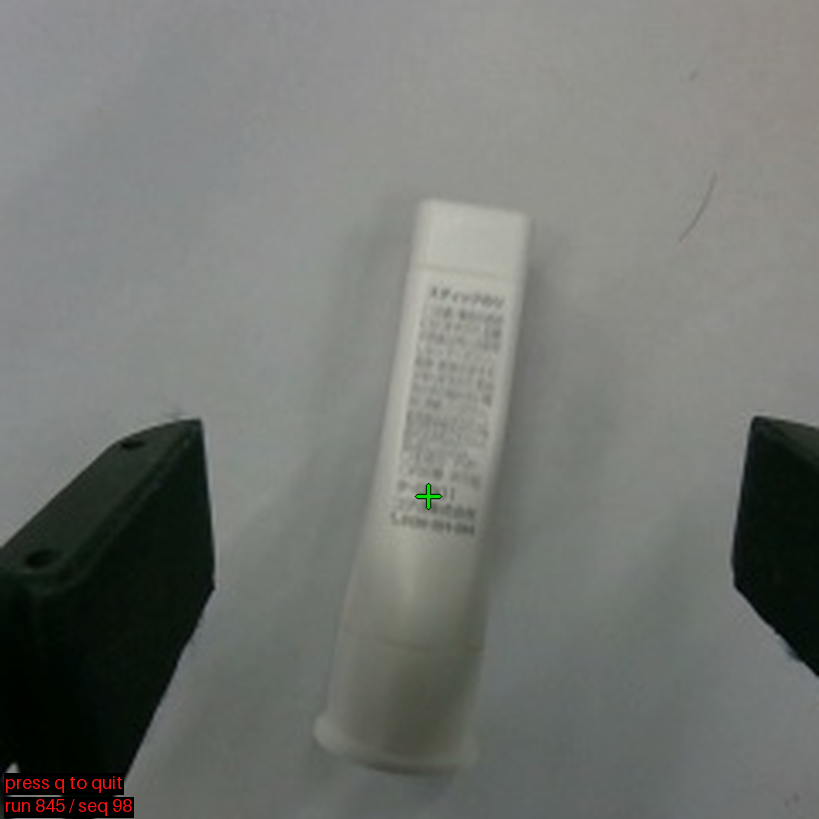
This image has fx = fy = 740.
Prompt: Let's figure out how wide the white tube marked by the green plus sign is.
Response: 0.019 m

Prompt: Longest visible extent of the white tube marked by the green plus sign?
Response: 0.087 m

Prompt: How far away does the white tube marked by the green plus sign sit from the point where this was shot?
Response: 0.115 m

